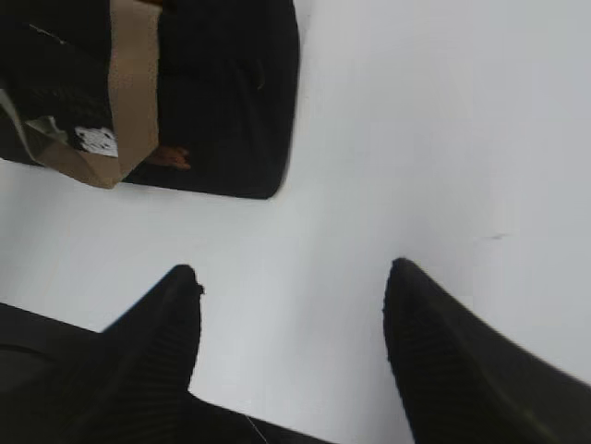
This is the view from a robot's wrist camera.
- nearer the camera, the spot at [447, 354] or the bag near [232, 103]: The spot at [447, 354]
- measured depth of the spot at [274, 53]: 0.327 m
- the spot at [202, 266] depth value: 0.395 m
